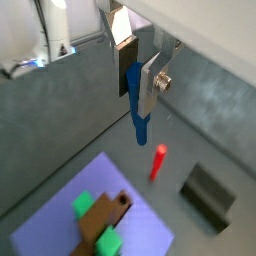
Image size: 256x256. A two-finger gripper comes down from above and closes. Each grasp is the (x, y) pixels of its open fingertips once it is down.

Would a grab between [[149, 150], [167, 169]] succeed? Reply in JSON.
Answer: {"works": true}

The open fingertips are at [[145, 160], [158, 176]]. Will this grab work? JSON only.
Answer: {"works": false, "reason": "misses"}

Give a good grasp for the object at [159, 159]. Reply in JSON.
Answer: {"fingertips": [[151, 154], [166, 163]]}

